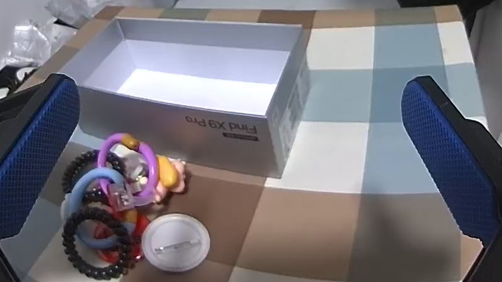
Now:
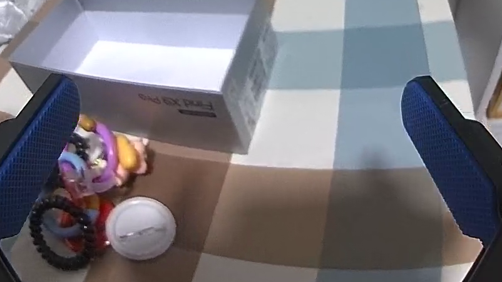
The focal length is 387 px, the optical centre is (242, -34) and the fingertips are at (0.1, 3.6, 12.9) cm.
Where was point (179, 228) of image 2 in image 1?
[213, 243]
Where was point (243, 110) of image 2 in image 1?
[282, 137]
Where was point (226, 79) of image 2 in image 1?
[271, 106]
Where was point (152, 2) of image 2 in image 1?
[193, 34]
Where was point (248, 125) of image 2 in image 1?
[284, 151]
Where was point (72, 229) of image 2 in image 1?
[107, 240]
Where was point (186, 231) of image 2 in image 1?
[220, 246]
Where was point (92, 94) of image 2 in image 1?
[138, 114]
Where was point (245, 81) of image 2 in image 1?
[285, 110]
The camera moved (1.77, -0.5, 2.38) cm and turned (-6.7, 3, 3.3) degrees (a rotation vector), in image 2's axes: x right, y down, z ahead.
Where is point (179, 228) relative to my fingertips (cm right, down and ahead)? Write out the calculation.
Same point in image 1: (213, 243)
Lens distortion: too large to triangulate
Depth by eye ≈ 18.5 cm
Right of the camera ≈ -3.7 cm
Down from the camera ≈ 15.3 cm
From the fingertips = (right, down, depth) - fingertips = (-3.7, 15.3, 18.5) - (0.1, 3.6, 12.9) = (-3.8, 11.7, 5.6) cm
Between the fingers? no
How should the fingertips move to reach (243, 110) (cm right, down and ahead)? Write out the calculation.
Same point in image 1: (282, 137)
Lens distortion: too large to triangulate
Depth by eye ≈ 22.0 cm
Right of the camera ≈ 0.1 cm
Down from the camera ≈ 8.6 cm
From the fingertips = (right, down, depth) - fingertips = (0.1, 8.6, 22.0) - (0.1, 3.6, 12.9) = (0.0, 5.0, 9.1) cm
Between the fingers? no
